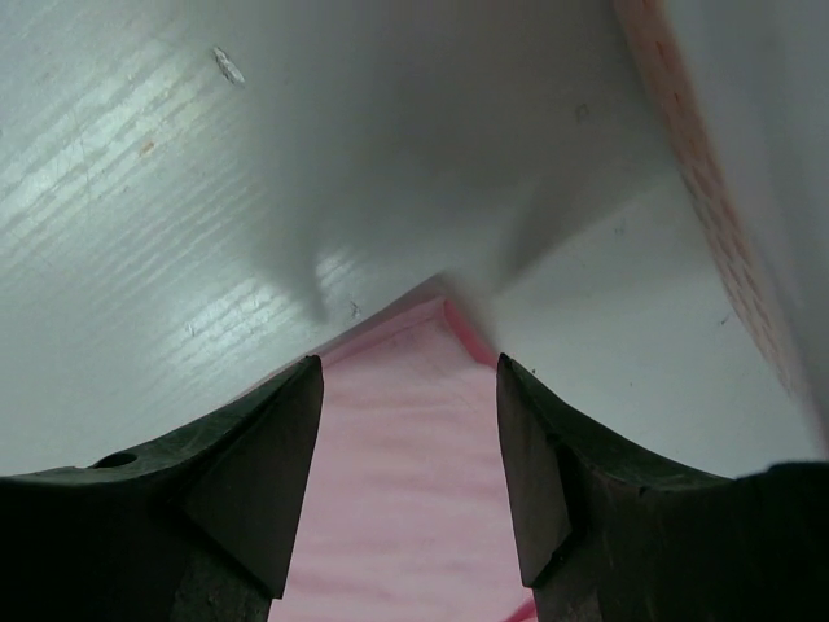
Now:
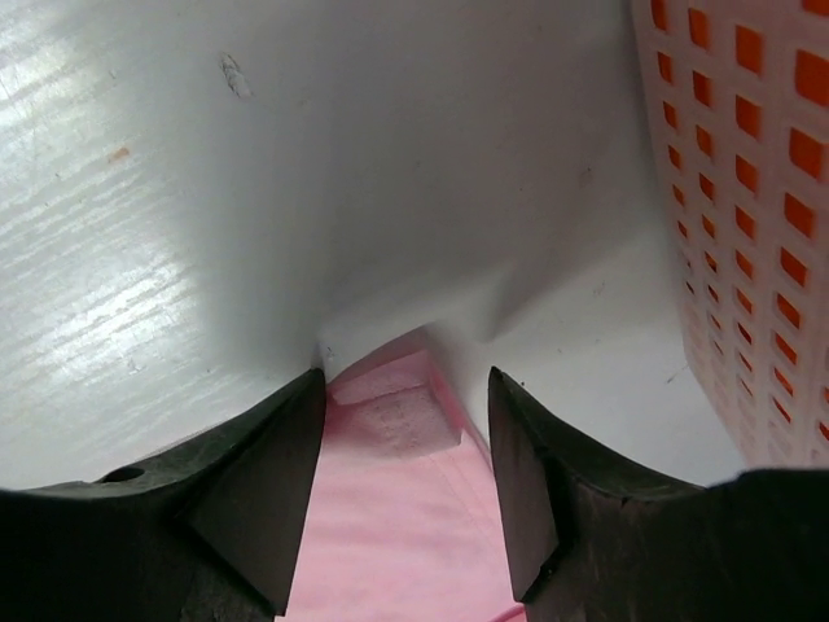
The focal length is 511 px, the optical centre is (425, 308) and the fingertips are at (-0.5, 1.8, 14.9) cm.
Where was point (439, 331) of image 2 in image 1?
[455, 279]
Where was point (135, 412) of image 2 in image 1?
[195, 371]
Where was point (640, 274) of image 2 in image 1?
[661, 212]
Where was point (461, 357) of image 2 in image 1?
[480, 303]
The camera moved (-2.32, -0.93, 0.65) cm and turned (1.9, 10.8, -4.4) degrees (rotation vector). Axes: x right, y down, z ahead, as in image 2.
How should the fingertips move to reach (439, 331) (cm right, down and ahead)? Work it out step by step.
Match in image 1: (455, 279)
Lens distortion: small
Corrected for the turn = (455, 279) rotated by (-1.9, -10.8, 4.4) degrees = (360, 295)
Parallax in x = 360 − 439 = -79 px
Pixels from centre = 360 − 425 = -65 px
Depth = (focal length × move right − pixels from centre × move ahead) / parallax = (511 × (-2.32) − (-65) × 0.65) / (-79) = (-1185.52 − (-42.25)) / (-79) = -1143.27 / (-79) = 14.5 cm
Right of the camera = (x − centre x) × depth / focal length = (439 − 425) × 14.5 / 511 = 0.4 cm
Down from the camera = (y − centre y) × depth / focal length = (331 − 308) × 14.5 / 511 = 0.7 cm
Offset = (right, down, depth) − fingertips = (0.4, 0.7, 14.5) − (-0.5, 1.8, 14.9) = (0.9, -1.1, -0.4) cm
Would the fingertips close on that exact spot? maybe
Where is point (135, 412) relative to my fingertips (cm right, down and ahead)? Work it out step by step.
Match in image 1: (195, 371)
Lens distortion: small
Corrected for the turn = (195, 371) rotated by (-1.9, -10.8, 4.4) degrees = (60, 373)
Parallax in x = 60 − 135 = -75 px
Pixels from centre = 60 − 425 = -365 px
Depth = (focal length × move right − pixels from centre × move ahead) / parallax = (511 × (-2.32) − (-365) × 0.65) / (-75) = (-1185.52 − (-237.25)) / (-75) = -948.27 / (-75) = 12.6 cm
Right of the camera = (x − centre x) × depth / focal length = (135 − 425) × 12.6 / 511 = -7.2 cm
Down from the camera = (y − centre y) × depth / focal length = (412 − 308) × 12.6 / 511 = 2.6 cm
Offset = (right, down, depth) − fingertips = (-7.2, 2.6, 12.6) − (-0.5, 1.8, 14.9) = (-6.7, 0.8, -2.3) cm
Would the fingertips close on that exact spot? no
